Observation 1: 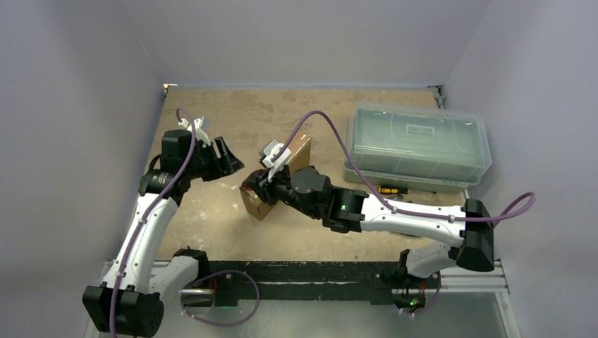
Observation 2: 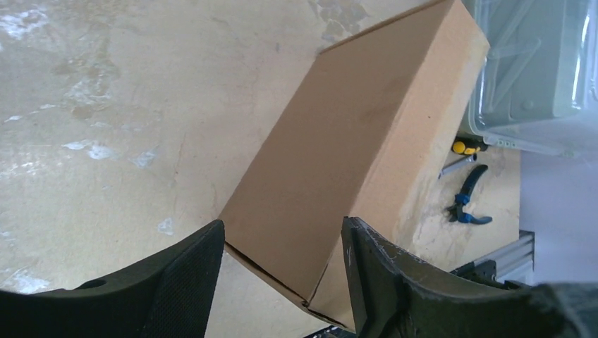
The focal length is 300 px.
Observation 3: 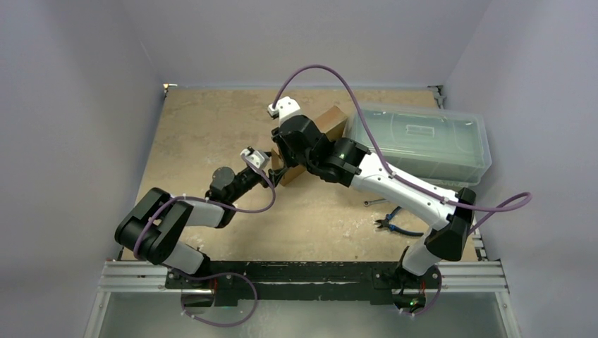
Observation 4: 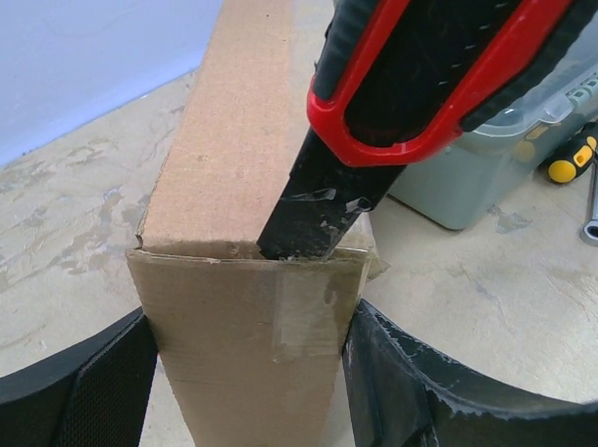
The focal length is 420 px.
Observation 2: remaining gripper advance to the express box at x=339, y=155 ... 8.2 cm
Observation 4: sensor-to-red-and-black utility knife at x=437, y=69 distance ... 6.5 cm
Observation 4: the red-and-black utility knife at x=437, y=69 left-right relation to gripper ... right
